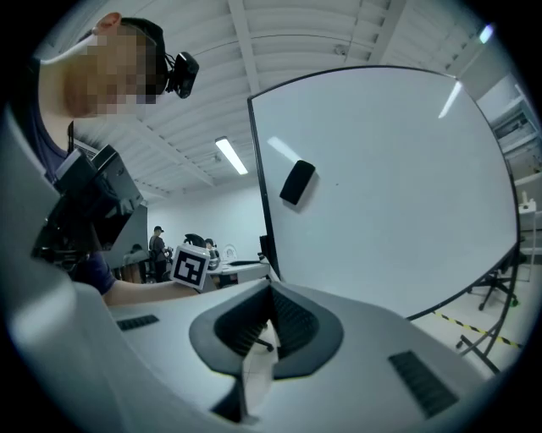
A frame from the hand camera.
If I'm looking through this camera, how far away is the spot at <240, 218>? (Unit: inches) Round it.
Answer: Roughly 129 in.
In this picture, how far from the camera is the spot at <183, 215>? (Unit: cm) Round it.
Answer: Its depth is about 343 cm.
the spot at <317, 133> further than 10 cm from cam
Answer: Yes
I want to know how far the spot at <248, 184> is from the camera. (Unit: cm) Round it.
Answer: Around 341 cm.
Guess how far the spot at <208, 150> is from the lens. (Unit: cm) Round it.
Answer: The depth is 229 cm.
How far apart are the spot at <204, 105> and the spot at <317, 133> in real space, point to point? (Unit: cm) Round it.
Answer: Just about 191 cm.
